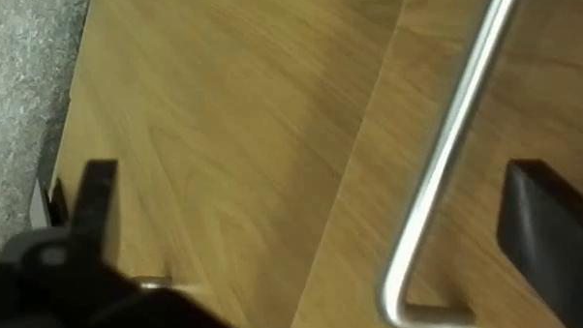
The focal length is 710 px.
Q: Please report the distance between the lens and the spot at x=212, y=320. Answer in cm.
A: 9.5 cm
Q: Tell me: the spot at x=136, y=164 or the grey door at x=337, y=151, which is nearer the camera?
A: not in view
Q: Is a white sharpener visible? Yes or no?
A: no
Q: For the tan cupboard door at x=222, y=65 and the spot at x=167, y=18, whose distance to the camera is larger?
A: the spot at x=167, y=18
Q: Using depth, how far is the spot at x=387, y=123 from the spot at x=214, y=183 in cm?
A: 15.7 cm
